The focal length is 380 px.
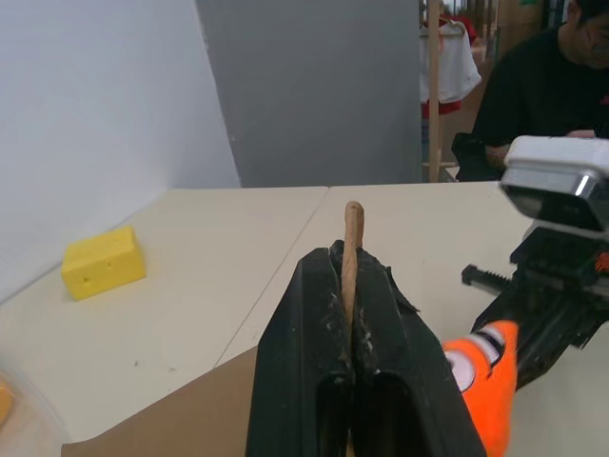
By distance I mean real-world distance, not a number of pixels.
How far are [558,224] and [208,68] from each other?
3.065 ft

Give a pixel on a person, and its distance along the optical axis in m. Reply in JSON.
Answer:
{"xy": [542, 86], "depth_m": 0.940}

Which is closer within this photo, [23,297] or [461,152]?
[23,297]

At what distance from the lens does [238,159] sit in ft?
3.463

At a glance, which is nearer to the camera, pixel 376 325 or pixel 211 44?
pixel 376 325

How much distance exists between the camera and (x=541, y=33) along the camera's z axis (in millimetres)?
939

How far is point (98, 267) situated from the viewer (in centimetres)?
52.3

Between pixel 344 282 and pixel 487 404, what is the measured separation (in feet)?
0.376

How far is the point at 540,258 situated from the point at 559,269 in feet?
0.036

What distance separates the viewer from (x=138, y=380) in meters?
0.377

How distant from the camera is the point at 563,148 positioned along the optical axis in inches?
6.16

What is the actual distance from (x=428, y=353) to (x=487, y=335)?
0.444ft

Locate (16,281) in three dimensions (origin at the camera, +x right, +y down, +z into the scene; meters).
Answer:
(-0.451, 0.081, 0.583)

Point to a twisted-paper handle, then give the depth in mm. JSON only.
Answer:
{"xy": [352, 248], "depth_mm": 81}

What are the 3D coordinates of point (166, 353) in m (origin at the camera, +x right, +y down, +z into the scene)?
(-0.150, 0.134, 0.405)

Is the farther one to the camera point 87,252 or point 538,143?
point 87,252

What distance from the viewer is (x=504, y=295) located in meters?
0.201

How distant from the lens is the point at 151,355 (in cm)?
40.6

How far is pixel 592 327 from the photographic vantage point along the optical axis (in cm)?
18.4
